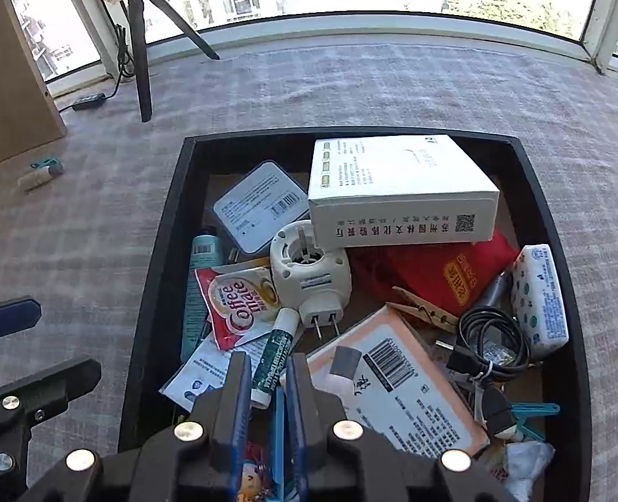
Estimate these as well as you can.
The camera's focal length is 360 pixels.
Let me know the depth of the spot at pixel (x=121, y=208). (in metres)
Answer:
Looks like 0.37 m.
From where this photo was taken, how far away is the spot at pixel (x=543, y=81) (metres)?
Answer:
0.45 m or so.
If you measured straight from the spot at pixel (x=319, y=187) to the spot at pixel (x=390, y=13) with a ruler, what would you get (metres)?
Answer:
Around 0.56 m, point to point.
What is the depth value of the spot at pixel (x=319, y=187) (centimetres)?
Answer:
Looks like 24 cm.
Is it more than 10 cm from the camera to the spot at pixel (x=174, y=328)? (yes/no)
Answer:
Yes.
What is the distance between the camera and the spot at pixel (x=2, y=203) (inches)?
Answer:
The spot at pixel (x=2, y=203) sits about 16 in away.
